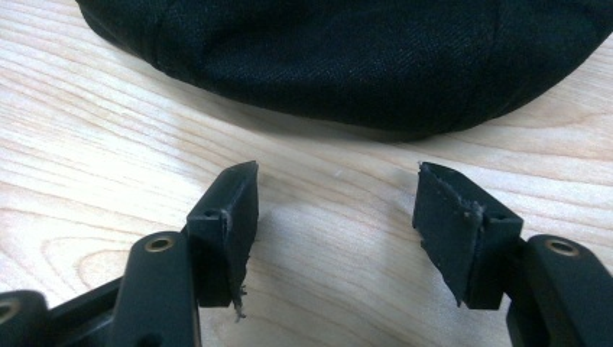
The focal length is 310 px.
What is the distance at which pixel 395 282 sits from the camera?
0.331 feet

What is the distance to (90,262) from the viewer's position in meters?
0.104

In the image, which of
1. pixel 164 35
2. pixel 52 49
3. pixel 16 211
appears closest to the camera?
pixel 164 35

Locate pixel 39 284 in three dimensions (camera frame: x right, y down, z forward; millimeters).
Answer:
(-86, 36, 101)

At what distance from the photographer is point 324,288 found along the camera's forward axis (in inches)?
3.94

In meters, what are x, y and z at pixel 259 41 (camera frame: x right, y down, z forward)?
(-0.013, -0.039, 0.091)

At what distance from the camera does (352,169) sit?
12.1 cm

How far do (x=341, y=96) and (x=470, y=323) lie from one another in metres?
0.079

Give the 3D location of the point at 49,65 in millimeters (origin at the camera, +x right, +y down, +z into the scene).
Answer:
(-124, -53, 152)

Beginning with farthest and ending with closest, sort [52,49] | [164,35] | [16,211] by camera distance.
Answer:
[52,49], [16,211], [164,35]

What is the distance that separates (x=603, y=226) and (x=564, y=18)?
73 millimetres

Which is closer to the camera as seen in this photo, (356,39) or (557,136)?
(356,39)

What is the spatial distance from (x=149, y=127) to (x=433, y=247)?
0.118 metres

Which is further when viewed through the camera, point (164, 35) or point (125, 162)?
point (125, 162)

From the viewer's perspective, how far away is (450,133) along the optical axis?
12.9cm

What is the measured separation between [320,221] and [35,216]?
0.338ft

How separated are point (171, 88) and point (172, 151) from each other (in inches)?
1.37

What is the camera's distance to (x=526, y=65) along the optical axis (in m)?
0.095

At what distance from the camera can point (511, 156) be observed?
124 millimetres

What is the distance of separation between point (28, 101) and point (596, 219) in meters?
0.236

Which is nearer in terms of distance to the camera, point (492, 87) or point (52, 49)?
point (492, 87)

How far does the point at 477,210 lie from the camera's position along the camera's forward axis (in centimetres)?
6.8

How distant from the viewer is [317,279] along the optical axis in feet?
0.333
